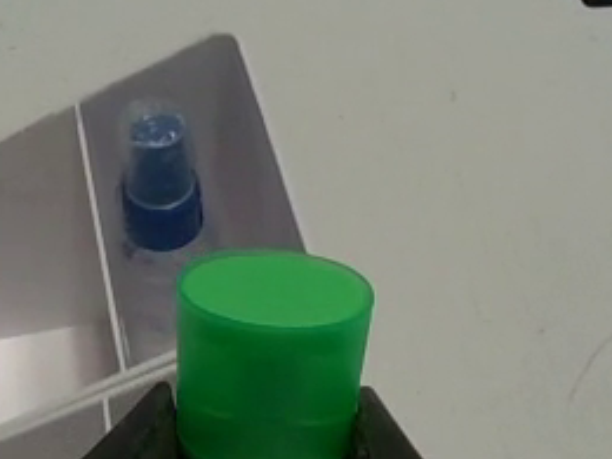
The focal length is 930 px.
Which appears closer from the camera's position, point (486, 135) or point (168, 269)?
point (168, 269)

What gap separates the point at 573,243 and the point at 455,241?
52mm

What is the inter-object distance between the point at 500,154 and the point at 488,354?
110 mm

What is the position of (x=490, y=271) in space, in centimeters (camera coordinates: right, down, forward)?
(7.7, 1.8, 38.7)

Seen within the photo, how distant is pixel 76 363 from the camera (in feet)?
1.121

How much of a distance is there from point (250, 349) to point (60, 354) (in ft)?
0.804

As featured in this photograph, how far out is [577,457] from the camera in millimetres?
335

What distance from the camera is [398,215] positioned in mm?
404

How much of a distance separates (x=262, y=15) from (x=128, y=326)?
10.74 inches

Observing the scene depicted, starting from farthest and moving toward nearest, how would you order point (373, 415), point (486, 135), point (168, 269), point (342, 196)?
point (486, 135) > point (342, 196) > point (168, 269) > point (373, 415)

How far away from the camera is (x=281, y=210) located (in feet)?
0.763

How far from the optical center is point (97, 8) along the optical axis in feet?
1.574

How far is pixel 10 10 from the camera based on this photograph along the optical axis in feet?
1.557

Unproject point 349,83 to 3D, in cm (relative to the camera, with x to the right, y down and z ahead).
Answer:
(2.1, -7.0, 45.5)

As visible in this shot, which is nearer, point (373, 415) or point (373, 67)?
point (373, 415)

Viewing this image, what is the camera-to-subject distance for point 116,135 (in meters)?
0.275

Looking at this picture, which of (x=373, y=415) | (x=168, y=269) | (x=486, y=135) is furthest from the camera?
(x=486, y=135)

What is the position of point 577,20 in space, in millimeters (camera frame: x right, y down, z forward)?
(143, -110, 496)

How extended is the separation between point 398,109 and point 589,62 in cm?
10.8

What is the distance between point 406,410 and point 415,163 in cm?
12.7

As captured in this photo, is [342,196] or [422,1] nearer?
[342,196]

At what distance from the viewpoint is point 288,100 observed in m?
0.445

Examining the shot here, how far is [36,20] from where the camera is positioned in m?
0.472
